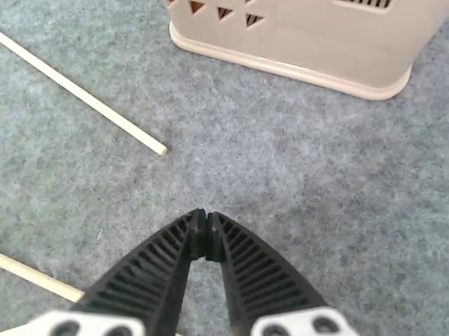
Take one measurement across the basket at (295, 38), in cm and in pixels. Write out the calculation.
Physical size ≈ 12.7 cm
Edge pixels: (186, 50), (420, 50)
Size in the image = 420 − 186 = 234 px
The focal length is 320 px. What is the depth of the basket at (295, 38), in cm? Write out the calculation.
Depth = focal length × physical size ÷ size in the image = 320 × 12.7 ÷ 234 = 17.4 cm
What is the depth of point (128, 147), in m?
0.180
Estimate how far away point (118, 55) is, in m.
0.203
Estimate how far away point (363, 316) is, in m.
0.141
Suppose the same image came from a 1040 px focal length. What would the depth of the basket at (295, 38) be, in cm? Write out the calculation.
Depth = focal length × physical size ÷ size in the image = 1040 × 12.7 ÷ 234 = 56.4 cm
